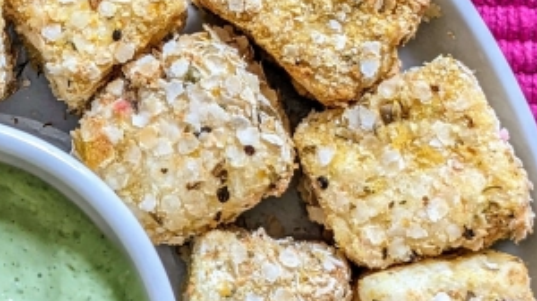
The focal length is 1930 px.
The breaded tofu cube at pixel (x=414, y=169) — depth?

0.264 metres

Ignore everything else; how wide is the breaded tofu cube at pixel (x=414, y=169)?

0.026 metres

